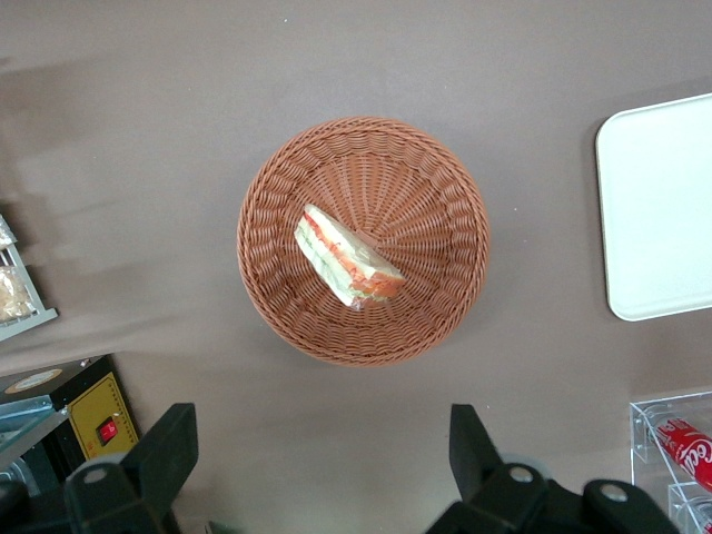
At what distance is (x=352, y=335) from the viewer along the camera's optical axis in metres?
0.55

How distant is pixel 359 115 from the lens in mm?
521

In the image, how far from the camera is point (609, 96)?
1.675ft

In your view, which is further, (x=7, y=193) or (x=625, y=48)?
(x=7, y=193)

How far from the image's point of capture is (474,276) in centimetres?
50.4

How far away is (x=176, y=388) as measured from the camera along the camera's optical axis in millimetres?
604

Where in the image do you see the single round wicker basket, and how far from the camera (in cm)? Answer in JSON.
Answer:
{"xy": [445, 179], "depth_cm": 50.0}

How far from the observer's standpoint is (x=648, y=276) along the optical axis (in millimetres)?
555

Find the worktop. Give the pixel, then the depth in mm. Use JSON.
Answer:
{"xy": [132, 100], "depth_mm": 522}

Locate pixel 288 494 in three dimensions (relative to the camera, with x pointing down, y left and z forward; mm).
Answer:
(329, 105, 638)

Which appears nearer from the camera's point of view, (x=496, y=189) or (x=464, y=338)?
(x=496, y=189)

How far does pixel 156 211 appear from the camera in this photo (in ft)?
1.81

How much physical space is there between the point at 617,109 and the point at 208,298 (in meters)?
0.56

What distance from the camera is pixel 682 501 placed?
592 mm

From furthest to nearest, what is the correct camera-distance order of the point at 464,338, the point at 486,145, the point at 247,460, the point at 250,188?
the point at 247,460 → the point at 464,338 → the point at 486,145 → the point at 250,188

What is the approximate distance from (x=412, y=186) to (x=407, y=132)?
73 mm

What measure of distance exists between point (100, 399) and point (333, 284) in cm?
35.0

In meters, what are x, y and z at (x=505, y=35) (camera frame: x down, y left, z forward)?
(-0.277, -0.171, 0.499)

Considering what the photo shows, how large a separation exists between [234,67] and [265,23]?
6.1 cm
